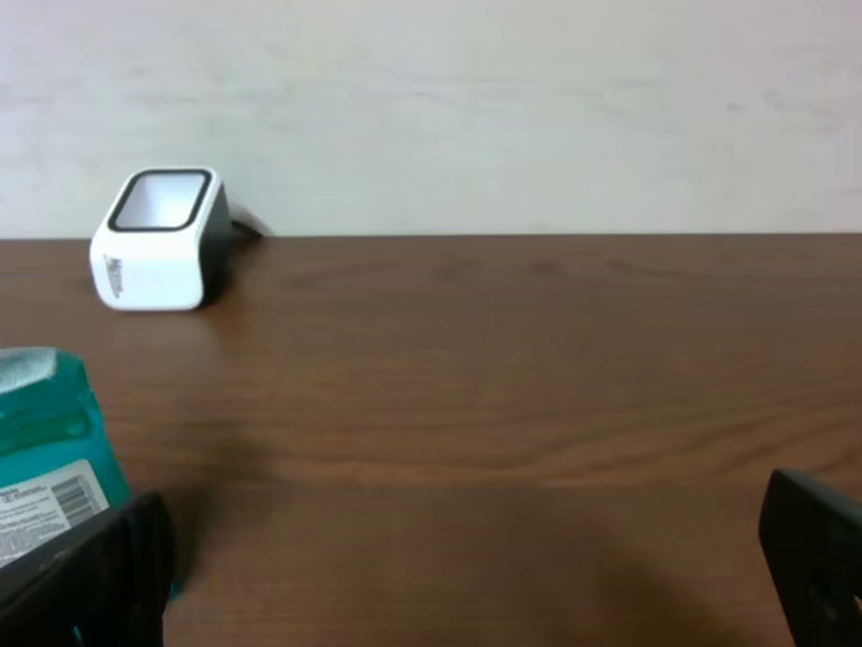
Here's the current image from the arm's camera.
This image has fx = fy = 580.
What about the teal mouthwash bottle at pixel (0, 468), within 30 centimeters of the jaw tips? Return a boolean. true
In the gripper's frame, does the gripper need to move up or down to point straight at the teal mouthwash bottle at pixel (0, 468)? down
